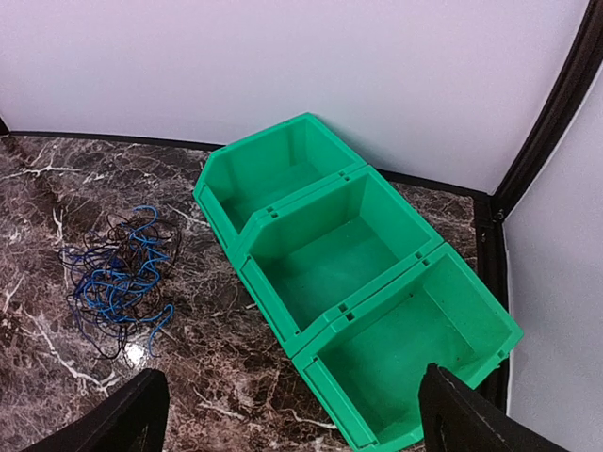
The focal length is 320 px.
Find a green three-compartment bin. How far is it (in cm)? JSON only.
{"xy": [361, 291], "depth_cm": 26.5}
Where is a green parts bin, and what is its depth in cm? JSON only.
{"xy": [436, 315], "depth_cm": 32.3}
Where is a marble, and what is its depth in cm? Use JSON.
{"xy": [241, 399], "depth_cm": 28.7}
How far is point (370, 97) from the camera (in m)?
0.384
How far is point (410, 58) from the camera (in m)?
0.324
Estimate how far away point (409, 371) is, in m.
0.293
